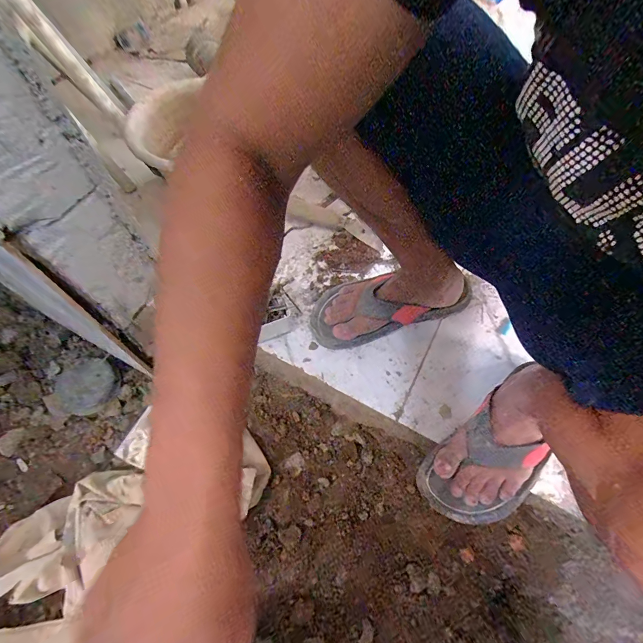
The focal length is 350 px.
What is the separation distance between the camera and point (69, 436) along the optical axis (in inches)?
27.82

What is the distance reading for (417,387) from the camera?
555 millimetres

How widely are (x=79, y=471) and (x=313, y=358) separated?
55.1cm

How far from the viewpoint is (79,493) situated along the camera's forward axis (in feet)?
1.931

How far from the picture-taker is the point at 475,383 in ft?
1.822

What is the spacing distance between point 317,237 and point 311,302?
156mm

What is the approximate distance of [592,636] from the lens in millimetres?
408

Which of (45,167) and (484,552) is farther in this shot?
(484,552)

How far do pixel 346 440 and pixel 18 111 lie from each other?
620 millimetres

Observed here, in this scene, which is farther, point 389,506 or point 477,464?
point 389,506

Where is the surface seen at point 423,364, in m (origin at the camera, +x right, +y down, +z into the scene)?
(0.170, 0.071, 0.575)

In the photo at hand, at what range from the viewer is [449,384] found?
1.827ft

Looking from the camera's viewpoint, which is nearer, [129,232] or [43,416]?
[129,232]

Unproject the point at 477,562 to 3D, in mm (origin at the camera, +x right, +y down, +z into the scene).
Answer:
(257, 397, 571)

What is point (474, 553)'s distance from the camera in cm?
57.7

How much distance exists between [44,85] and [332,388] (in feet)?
1.575

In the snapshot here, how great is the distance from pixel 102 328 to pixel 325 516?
1.585 ft

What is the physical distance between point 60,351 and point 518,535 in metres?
0.989

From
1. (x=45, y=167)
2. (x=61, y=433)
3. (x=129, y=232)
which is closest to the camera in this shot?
(x=45, y=167)

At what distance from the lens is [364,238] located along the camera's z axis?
27.94 inches

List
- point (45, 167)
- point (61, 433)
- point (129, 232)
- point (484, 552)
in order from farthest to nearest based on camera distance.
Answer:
point (61, 433), point (484, 552), point (129, 232), point (45, 167)

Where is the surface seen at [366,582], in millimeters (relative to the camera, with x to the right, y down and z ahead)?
(76, 439, 583)

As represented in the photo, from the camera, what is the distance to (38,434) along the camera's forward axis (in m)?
0.703
